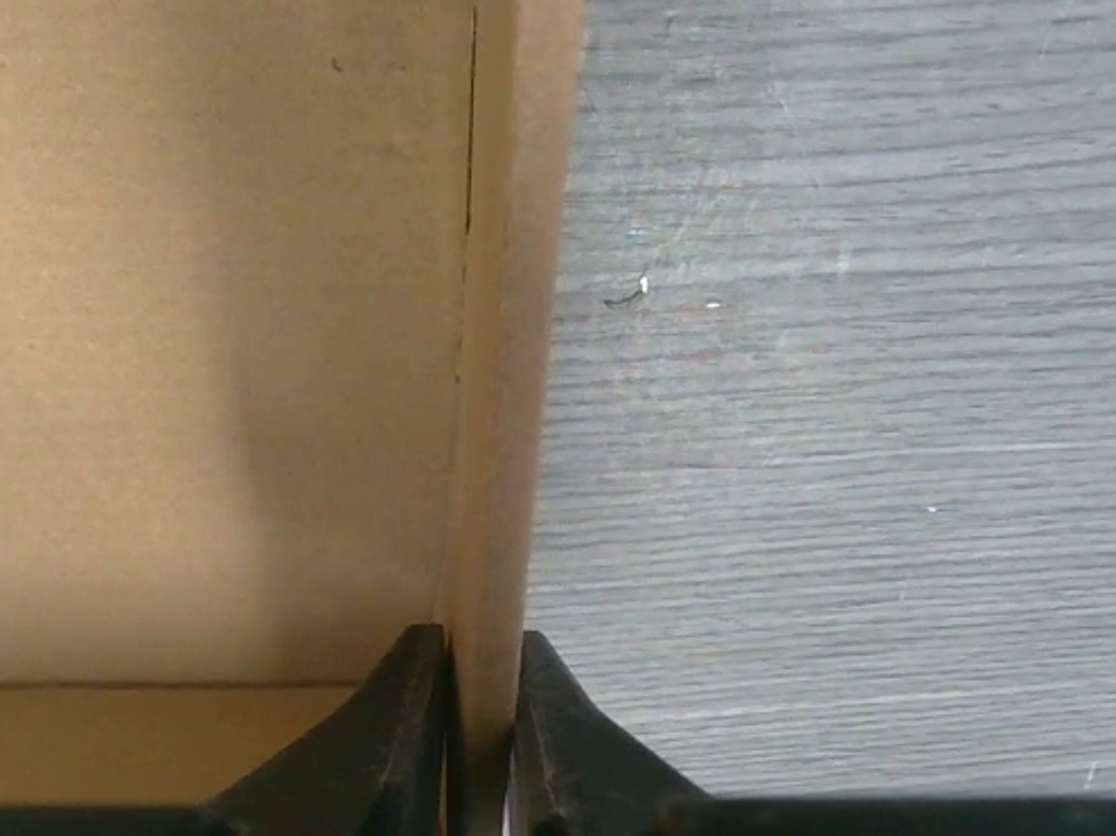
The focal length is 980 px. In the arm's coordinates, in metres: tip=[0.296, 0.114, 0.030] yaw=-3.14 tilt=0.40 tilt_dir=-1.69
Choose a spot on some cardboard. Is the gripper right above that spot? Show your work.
Cardboard: pixel (52, 267)
Spot straight below the gripper: (468, 650)
Error right in the image ≈ -0.057 m
Error up in the image ≈ 0.055 m
Image right, in the arm's axes = (cos(yaw), sin(yaw)) = (cos(-3.14), sin(-3.14)) = (-1.000, -0.002)
Image up, in the arm's axes = (-sin(yaw), cos(yaw)) = (0.002, -1.000)
Move = error right × image right + error up × image up = -0.057 × (-1.000, -0.002) + 0.055 × (0.002, -1.000) = (0.057, -0.055) m
New position = tip + move = (0.296, 0.114) + (0.057, -0.055) = (0.353, 0.059) m
Length of the move = √(0.057² + (-0.055)²) = 0.079 m
Lined up (within 0.02 m)? 0.079 ≥ 0.02, so no
